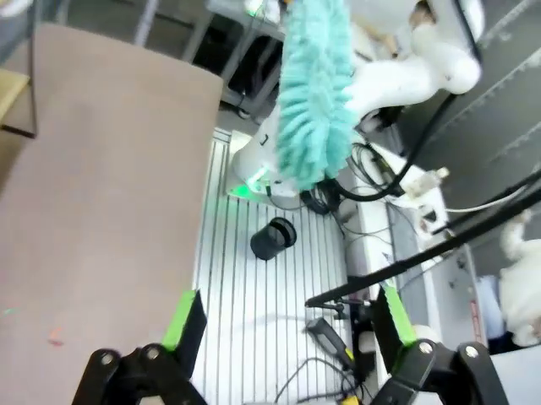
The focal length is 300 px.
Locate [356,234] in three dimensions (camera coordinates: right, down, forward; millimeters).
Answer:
(234, 46, 879)

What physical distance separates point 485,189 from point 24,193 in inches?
89.22

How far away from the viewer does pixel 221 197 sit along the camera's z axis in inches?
30.51

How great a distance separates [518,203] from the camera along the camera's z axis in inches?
12.15

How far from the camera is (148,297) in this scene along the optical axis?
50.9 centimetres

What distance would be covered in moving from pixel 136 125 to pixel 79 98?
184 millimetres

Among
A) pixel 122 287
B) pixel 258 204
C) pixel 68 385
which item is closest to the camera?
pixel 68 385

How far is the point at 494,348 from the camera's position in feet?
3.49

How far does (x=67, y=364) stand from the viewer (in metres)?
0.37

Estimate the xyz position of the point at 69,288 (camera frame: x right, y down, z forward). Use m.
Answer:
(-0.359, 0.122, 0.434)

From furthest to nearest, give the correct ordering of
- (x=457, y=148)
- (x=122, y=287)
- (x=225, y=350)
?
1. (x=457, y=148)
2. (x=225, y=350)
3. (x=122, y=287)

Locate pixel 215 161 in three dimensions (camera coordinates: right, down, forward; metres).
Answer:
(-0.174, -0.162, 0.844)

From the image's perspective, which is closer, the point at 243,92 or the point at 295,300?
the point at 295,300

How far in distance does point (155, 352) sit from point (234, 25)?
204.0cm

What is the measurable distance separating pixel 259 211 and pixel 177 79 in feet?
1.62

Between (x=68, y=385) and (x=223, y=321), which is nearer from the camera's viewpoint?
(x=68, y=385)

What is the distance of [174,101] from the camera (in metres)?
0.80

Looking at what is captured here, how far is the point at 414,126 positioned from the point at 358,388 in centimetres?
235.0

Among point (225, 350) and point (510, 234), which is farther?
point (510, 234)

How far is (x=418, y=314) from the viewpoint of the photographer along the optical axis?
78.8cm

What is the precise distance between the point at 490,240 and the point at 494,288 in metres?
0.73

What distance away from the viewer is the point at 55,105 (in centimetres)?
57.6

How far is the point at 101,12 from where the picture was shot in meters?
1.61
